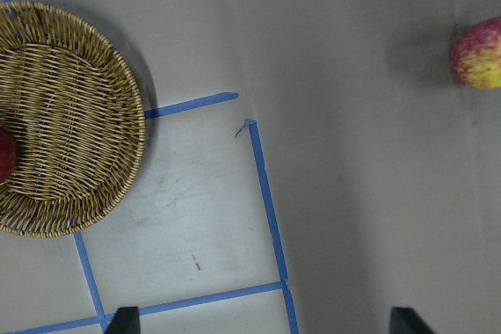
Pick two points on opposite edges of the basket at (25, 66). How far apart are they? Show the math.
Physical span ~ 24.6 cm
Edges: (42, 3), (42, 236)
Apparent span = 236 - 3 = 233 px
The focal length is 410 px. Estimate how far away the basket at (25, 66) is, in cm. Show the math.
Distance = focal length * physical span / apparent span = 410 * 24.6 / 233 = 43.3 cm
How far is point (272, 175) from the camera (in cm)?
47.5
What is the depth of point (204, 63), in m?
0.453
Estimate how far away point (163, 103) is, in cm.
46.4
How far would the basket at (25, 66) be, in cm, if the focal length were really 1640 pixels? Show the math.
Distance = focal length * physical span / apparent span = 1640 * 24.6 / 233 = 173.2 cm
